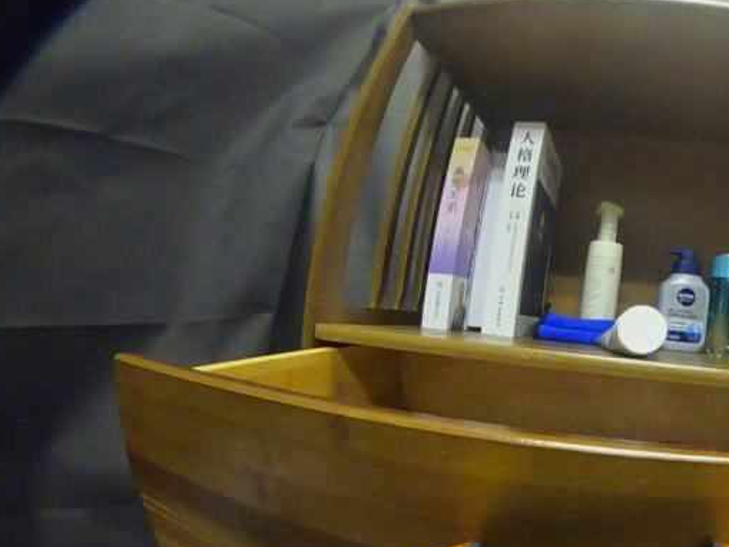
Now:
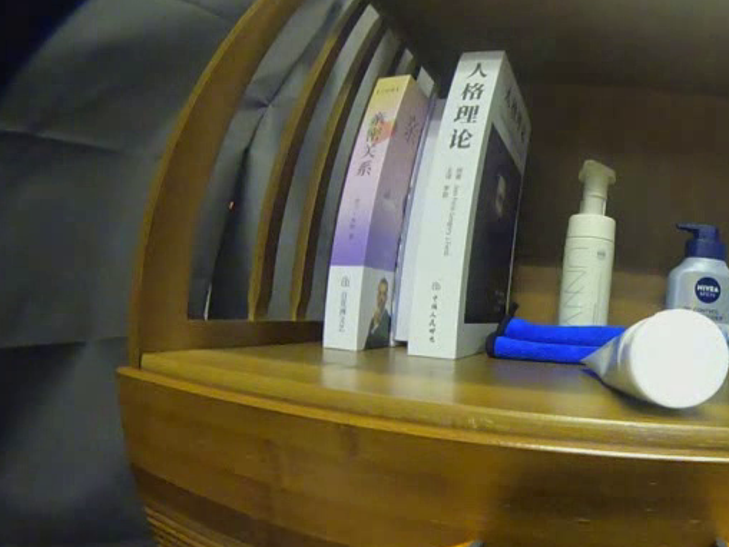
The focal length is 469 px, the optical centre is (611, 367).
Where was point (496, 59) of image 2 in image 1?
[540, 129]
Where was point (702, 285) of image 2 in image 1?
[682, 293]
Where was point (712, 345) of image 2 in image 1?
[660, 331]
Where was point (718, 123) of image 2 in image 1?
[706, 166]
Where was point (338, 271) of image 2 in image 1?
[434, 277]
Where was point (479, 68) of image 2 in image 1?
[528, 136]
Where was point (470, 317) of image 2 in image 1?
[522, 311]
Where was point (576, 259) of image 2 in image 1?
[593, 273]
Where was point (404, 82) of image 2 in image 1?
[476, 143]
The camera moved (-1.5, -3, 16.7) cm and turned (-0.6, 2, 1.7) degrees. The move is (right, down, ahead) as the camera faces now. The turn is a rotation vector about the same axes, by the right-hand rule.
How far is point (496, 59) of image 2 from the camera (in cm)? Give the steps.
Match in image 1: (540, 129)
Lens distortion: too large to triangulate
Depth ~ 27.0 cm
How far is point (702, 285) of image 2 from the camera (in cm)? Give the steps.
Match in image 1: (682, 293)
Lens distortion: too large to triangulate
Depth ~ 38.4 cm
